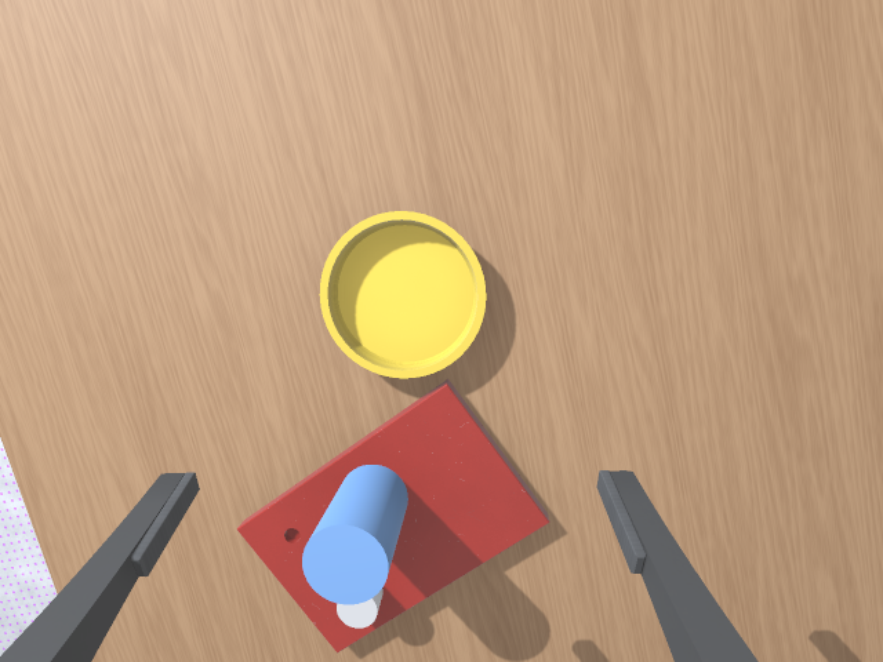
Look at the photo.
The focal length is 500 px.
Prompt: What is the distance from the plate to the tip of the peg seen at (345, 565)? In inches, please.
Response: Approx. 2 inches.

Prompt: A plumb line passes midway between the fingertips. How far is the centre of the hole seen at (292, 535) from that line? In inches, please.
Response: Approx. 4 inches.

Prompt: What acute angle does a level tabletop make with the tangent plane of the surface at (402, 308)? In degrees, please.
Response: Approx. 0°.

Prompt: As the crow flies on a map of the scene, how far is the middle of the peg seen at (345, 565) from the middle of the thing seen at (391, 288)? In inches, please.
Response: Approx. 4 inches.

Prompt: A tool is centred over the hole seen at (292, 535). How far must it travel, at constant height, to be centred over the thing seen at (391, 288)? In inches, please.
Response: Approx. 5 inches.

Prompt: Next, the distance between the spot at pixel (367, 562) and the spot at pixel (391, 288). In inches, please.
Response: Approx. 4 inches.

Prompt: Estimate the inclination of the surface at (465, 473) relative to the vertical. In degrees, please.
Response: Approx. 90°.

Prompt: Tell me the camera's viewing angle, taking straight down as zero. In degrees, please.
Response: Approx. 10°.

